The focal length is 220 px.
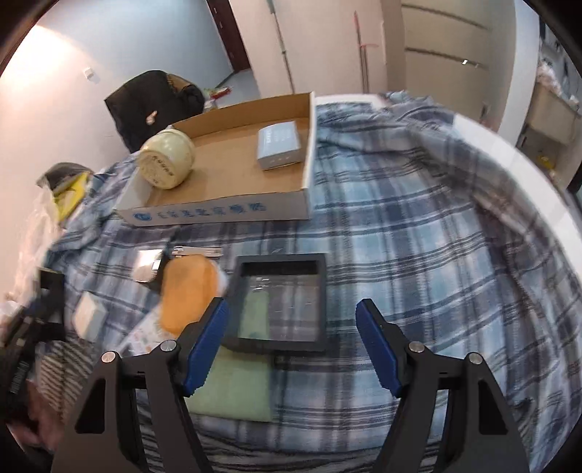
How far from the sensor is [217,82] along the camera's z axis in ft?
9.264

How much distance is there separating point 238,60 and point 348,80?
10.396 feet

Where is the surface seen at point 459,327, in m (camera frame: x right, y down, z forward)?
(0.122, 0.061, 0.118)

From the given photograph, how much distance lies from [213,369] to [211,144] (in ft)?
0.958

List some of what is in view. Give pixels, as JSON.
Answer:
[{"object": "small white box", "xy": [89, 313]}]

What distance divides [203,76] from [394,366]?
3.705 meters

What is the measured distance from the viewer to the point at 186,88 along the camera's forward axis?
1.037 meters

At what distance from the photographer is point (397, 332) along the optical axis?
0.079 meters

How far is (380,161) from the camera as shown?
0.219 meters

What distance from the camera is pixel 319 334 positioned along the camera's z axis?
0.123 meters

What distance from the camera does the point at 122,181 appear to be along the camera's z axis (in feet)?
0.982

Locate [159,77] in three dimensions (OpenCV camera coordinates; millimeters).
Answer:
(-807, -1025, 919)

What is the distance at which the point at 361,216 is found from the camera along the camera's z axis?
0.613 feet

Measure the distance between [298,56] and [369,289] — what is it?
5.174ft

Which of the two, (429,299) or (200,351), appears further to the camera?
(429,299)

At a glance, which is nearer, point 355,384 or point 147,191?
point 355,384

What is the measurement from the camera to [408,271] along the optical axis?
0.151 m

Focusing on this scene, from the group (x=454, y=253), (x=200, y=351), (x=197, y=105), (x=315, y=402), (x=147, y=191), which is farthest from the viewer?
(x=197, y=105)
